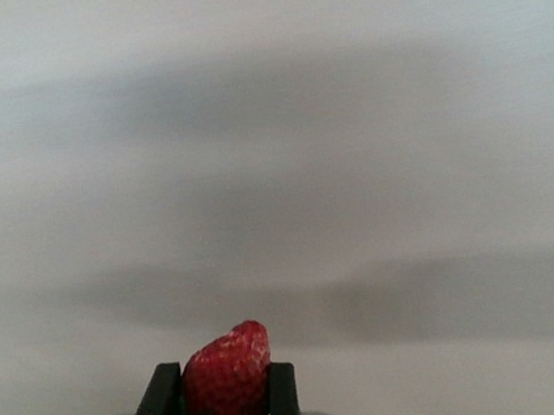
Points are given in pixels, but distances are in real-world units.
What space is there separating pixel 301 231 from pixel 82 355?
0.452 feet

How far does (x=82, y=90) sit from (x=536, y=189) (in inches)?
7.28

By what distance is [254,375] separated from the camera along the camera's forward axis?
14.3 cm

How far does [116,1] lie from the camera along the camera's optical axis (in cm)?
19.9

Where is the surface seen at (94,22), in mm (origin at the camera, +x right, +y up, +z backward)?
(-75, 76, -204)

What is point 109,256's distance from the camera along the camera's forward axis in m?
0.24

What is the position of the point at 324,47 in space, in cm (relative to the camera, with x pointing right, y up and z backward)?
(1.7, 5.9, -18.7)

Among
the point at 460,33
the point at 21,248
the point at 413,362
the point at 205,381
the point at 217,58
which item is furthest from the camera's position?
the point at 21,248

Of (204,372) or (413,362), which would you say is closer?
(204,372)

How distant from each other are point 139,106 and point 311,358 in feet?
0.44

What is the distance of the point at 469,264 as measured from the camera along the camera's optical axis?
0.653 feet

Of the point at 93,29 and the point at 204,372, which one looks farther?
the point at 93,29

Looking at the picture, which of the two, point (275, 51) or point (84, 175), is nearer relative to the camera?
point (275, 51)

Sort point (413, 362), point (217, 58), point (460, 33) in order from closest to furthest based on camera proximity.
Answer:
point (460, 33)
point (217, 58)
point (413, 362)

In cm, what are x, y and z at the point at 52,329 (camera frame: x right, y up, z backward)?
(-11.7, -6.4, -25.8)

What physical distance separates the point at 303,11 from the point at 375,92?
0.130 feet

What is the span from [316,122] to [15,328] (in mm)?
196

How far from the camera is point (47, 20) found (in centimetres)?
20.8

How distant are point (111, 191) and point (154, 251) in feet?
0.11

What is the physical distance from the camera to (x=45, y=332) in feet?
0.85

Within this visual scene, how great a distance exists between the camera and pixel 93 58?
209 millimetres

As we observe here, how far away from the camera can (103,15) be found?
0.663ft

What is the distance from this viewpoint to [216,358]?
14.3 cm
